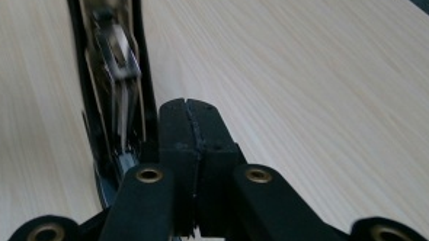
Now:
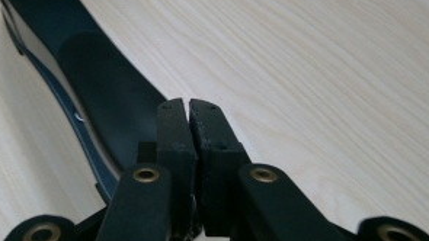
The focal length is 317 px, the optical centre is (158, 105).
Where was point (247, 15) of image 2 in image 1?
[345, 200]
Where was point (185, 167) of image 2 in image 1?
on the gripper
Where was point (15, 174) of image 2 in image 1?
out of view
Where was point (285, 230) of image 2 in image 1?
on the gripper
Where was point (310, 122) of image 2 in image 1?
out of view
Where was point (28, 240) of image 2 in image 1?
on the gripper
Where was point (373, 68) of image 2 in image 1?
out of view
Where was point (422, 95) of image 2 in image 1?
out of view
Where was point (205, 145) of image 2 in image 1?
on the gripper
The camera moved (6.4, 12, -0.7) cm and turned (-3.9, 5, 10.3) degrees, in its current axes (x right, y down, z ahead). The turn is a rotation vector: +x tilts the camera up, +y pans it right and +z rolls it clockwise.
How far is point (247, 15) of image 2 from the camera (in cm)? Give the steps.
Same point in image 1: (345, 200)
Lens distortion: small
Corrected for the turn = (345, 200) rotated by (3.9, -5, -10.3) degrees = (318, 143)
Disparity in y = 143 - 15 = 128 px
Pixels from centre = 143 - 105 = 38 px
Depth = (focal length × move down - pixels from centre × move ahead) / disparity = (317 × 12 - 38 × (-0.7)) / 128 = (3804 - (-26.6)) / 128 = 3830.6 / 128 = 29.9 cm
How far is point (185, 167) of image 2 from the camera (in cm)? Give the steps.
Same point in image 1: it moves with the camera, so can't triangulate
Depth by eye ≈ 7.8 cm
